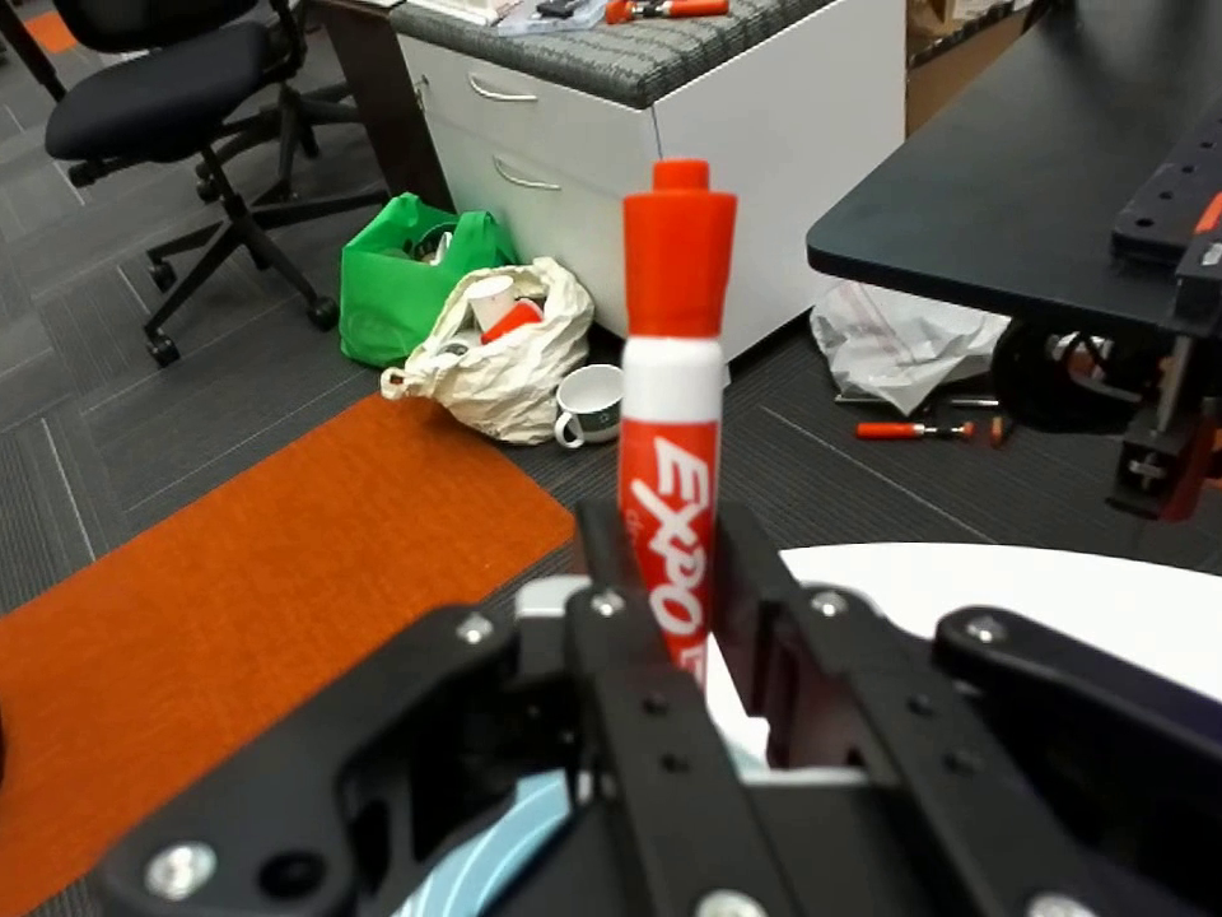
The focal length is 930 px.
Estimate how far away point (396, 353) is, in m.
1.688
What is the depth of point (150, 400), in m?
1.880
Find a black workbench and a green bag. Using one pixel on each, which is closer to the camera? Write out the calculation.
Black workbench: pixel (954, 229), depth ~ 48.3 cm
Green bag: pixel (381, 301), depth ~ 165.0 cm
Compare the depths: 48.3 < 165.0
Answer: black workbench
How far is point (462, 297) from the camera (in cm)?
156.9
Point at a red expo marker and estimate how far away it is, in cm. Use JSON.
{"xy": [674, 420], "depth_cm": 14.9}
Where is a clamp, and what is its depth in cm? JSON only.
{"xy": [1203, 274], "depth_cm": 34.9}
